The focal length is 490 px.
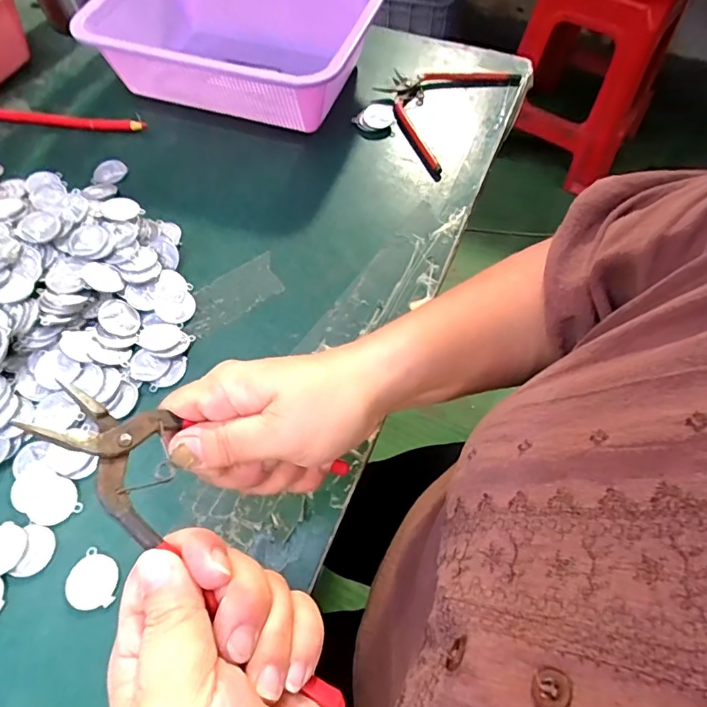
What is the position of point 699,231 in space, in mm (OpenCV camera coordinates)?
(157, -55, 220)

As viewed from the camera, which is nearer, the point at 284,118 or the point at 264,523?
the point at 264,523

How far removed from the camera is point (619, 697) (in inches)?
6.12

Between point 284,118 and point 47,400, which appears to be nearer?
point 47,400

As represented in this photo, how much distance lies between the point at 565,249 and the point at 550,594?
192mm

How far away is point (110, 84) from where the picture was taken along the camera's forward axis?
1.701ft

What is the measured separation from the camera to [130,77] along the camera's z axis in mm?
469

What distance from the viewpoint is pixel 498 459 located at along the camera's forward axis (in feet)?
0.750

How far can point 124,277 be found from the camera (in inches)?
14.69

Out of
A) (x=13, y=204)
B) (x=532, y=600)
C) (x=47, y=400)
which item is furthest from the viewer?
(x=13, y=204)

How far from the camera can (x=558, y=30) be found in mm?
1215

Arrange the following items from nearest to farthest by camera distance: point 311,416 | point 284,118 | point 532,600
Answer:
point 532,600 < point 311,416 < point 284,118

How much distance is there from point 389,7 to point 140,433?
1495mm

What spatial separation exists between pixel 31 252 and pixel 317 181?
0.783 feet

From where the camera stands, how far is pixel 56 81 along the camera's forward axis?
0.523 metres

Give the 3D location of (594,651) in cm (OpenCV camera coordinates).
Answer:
(8.1, 10.1, 16.4)

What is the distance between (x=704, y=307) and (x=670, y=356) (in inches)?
0.91

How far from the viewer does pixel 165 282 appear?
0.380 metres

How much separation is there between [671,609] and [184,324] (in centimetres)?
33.7

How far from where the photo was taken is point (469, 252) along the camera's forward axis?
4.201ft

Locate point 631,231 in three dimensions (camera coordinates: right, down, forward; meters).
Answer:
(0.144, -0.063, 0.252)

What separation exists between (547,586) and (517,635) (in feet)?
0.068

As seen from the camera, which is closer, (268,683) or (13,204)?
(268,683)
